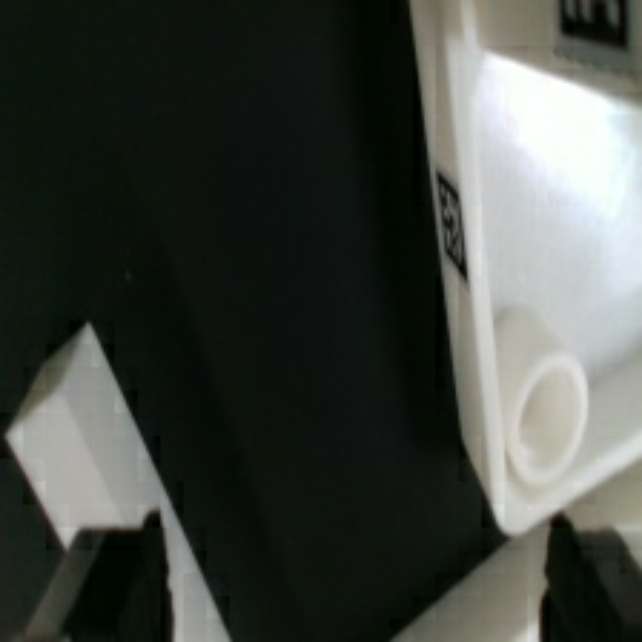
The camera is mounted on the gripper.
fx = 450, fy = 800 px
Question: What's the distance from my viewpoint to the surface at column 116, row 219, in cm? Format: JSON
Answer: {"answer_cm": 16.7}

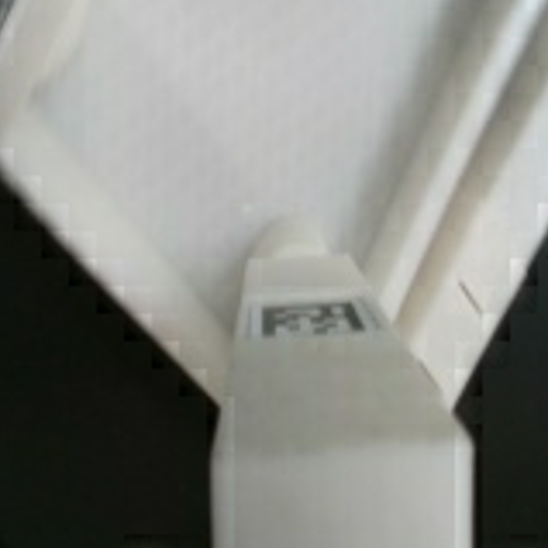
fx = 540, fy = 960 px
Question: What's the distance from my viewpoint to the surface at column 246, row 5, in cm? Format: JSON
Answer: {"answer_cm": 18.3}

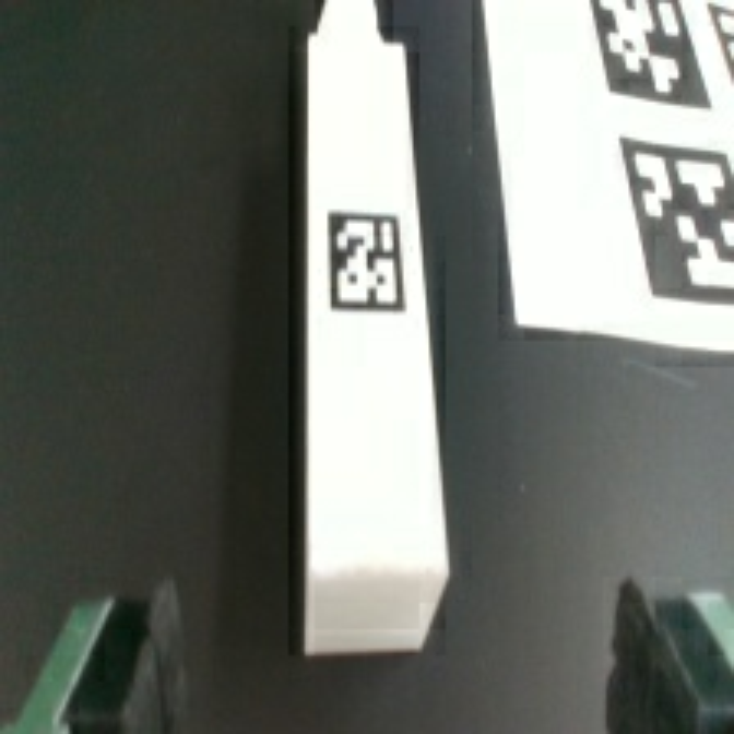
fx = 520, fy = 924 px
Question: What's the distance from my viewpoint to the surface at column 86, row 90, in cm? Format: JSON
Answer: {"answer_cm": 18.4}

